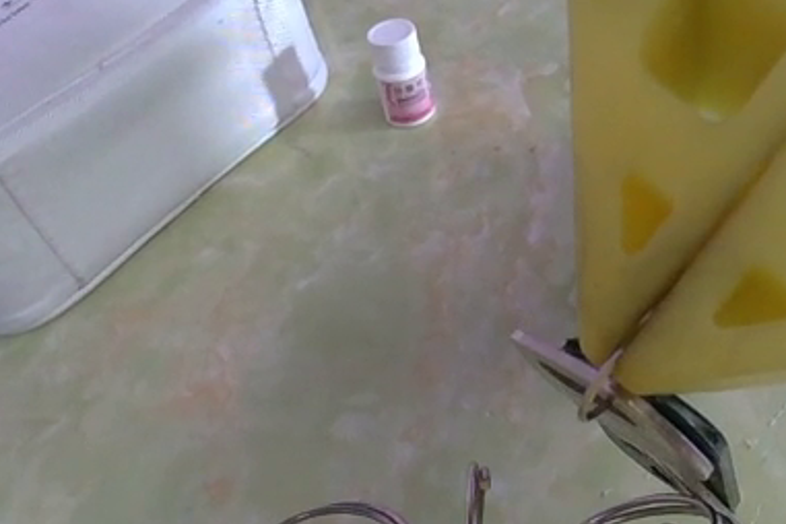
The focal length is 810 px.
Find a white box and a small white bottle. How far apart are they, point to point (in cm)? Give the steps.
White box: pixel (34, 97), depth ~ 35.8 cm
Small white bottle: pixel (397, 48), depth ~ 41.0 cm
Offset in the image plane ~ 16.3 cm
Depth offset = 41.0 - 35.8 = 5.2 cm
Distance = sqrt(offset in the image plane**2 + depth offset**2) = sqrt(16.3**2 + 5.2**2) = 17.1 cm
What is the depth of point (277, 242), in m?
0.402
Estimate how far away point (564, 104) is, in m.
0.433
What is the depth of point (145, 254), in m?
0.415
